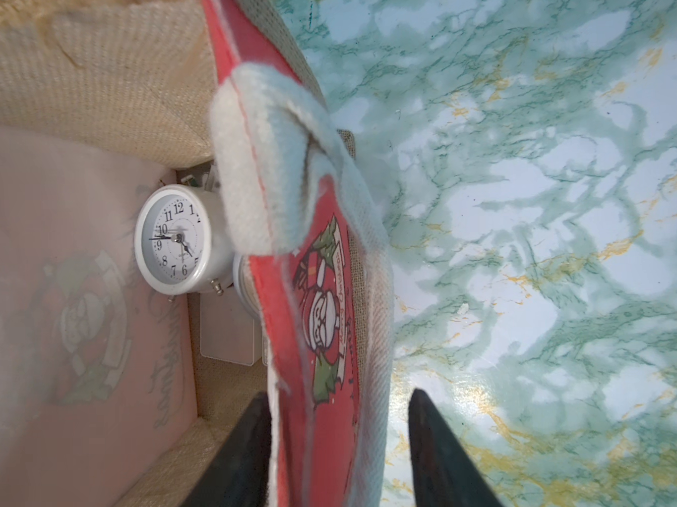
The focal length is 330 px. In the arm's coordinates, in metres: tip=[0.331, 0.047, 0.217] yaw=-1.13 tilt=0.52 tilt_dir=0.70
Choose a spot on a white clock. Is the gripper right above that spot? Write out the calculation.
White clock: at (175, 244)
Where the gripper would land: (328, 412)
Offset right in the picture ≈ -0.143 m
Offset up in the picture ≈ 0.039 m
Picture right, in the arm's axes = (cos(yaw), sin(yaw)) = (cos(-1.13), sin(-1.13)) = (0.427, -0.904)
Picture up, in the arm's axes = (-sin(yaw), cos(yaw)) = (0.904, 0.427)
Move = offset right × picture right + offset up × picture up = -0.143 × (0.427, -0.904) + 0.039 × (0.904, 0.427) = (-0.026, 0.146) m
Goal = tip + move = (0.331, 0.047) + (-0.026, 0.146) = (0.305, 0.193) m
Length of the move = √((-0.026)² + 0.146²) = 0.148 m
Lined up (within 0.02 m)? 0.148 ≥ 0.02, so no
